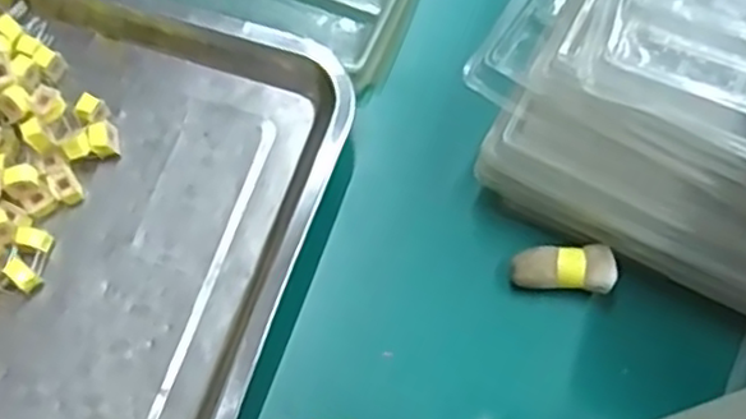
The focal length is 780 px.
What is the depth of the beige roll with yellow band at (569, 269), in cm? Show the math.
Edge pixels: (509, 269), (618, 269)
Actual size ~ 5.5 cm
Apparent size = 618 - 509 = 109 px
Distance = focal length * actual size / apparent size = 780 * 5.5 / 109 = 39.4 cm
